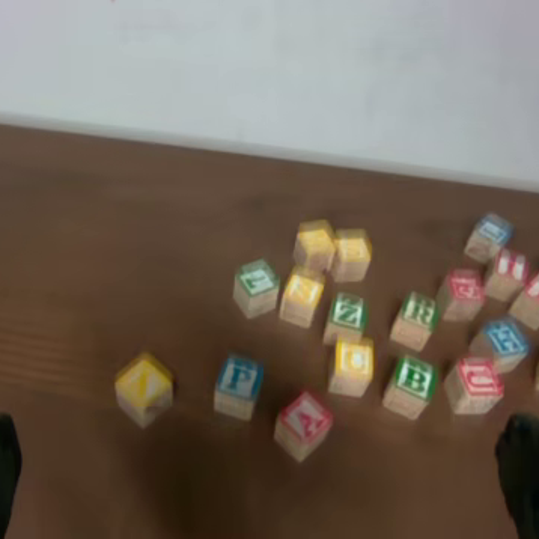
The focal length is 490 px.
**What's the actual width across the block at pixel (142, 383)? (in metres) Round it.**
0.04m

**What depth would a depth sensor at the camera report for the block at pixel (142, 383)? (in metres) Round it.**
0.35m

